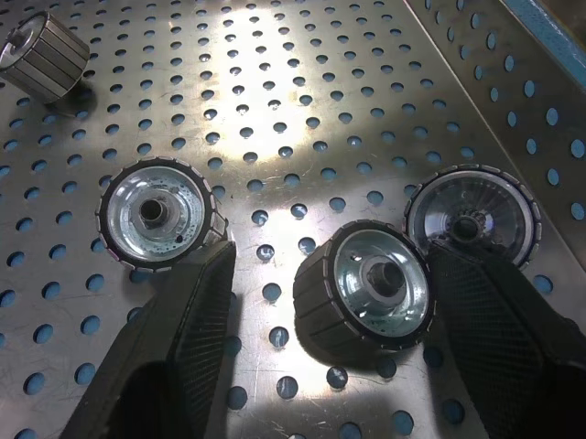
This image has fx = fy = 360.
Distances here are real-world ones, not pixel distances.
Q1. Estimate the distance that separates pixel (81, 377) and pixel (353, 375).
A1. 0.081 m

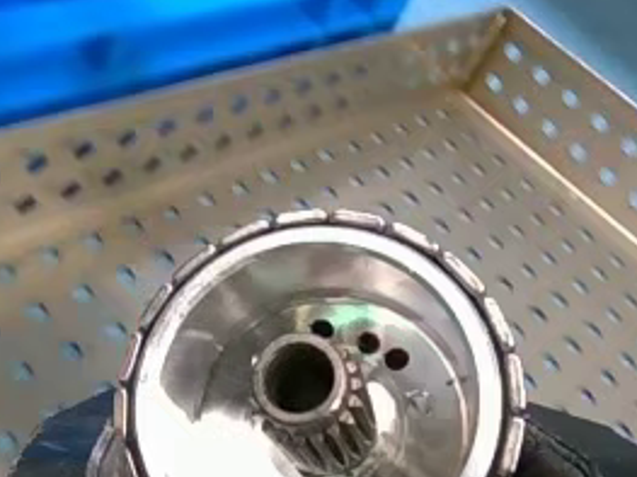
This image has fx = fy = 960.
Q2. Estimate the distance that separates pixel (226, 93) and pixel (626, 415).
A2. 0.158 m

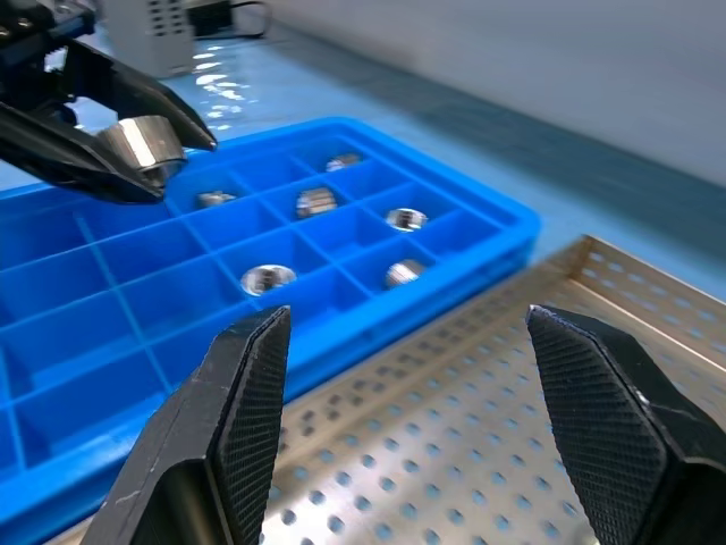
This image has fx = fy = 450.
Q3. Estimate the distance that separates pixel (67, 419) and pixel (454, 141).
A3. 0.464 m

